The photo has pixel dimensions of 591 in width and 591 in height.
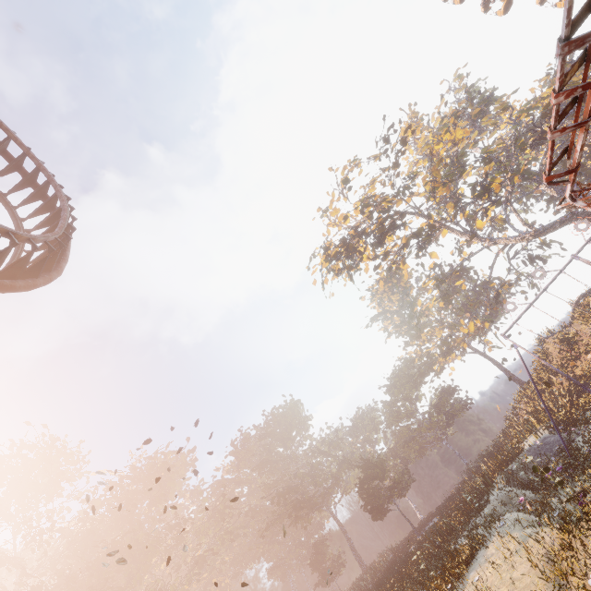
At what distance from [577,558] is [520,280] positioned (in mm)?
35957

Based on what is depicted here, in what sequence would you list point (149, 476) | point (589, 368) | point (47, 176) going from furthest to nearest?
point (149, 476), point (589, 368), point (47, 176)

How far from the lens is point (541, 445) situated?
1948cm

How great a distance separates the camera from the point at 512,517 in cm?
1127

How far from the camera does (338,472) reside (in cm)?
4559

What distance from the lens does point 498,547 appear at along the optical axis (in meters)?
10.1

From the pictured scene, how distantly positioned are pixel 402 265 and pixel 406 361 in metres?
24.9

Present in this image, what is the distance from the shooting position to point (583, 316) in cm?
2583

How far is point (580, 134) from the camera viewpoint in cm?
186

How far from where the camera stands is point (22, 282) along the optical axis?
8.23 meters

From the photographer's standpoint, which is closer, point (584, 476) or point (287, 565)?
point (584, 476)

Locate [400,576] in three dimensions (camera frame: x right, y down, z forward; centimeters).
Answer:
(660, 1771, 1861)

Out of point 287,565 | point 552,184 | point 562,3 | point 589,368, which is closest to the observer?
point 552,184

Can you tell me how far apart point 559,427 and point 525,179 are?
23.5m

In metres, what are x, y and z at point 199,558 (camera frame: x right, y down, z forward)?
(-14.21, 38.67, 43.50)

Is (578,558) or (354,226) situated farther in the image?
(354,226)

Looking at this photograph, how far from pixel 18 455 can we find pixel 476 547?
191 ft

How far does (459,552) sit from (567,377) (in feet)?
37.4

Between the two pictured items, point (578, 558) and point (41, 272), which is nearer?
point (578, 558)

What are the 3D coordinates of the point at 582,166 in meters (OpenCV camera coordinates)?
(35.63, -16.01, 36.72)

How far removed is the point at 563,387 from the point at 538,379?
538 centimetres

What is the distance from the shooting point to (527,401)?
102 feet

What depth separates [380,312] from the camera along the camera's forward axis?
185 feet
